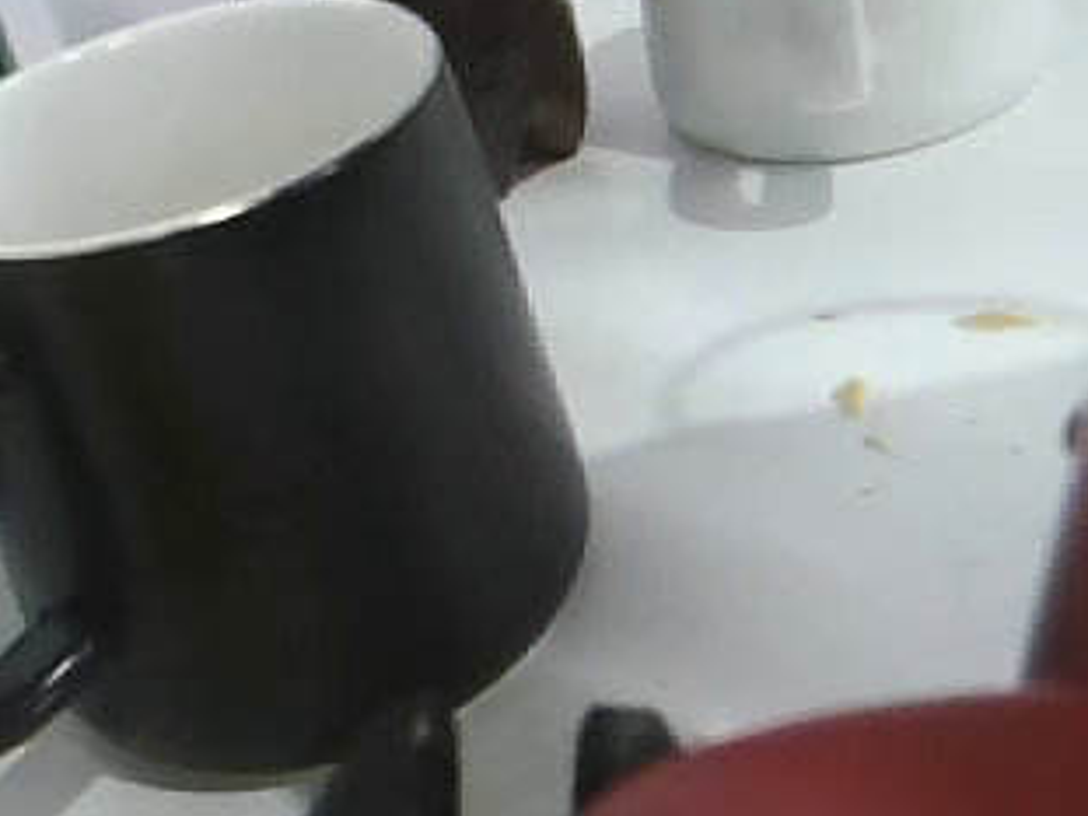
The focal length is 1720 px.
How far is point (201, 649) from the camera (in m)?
0.228
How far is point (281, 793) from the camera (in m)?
0.241
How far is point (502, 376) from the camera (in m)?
0.235
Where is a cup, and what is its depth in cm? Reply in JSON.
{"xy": [236, 365], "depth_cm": 20.9}
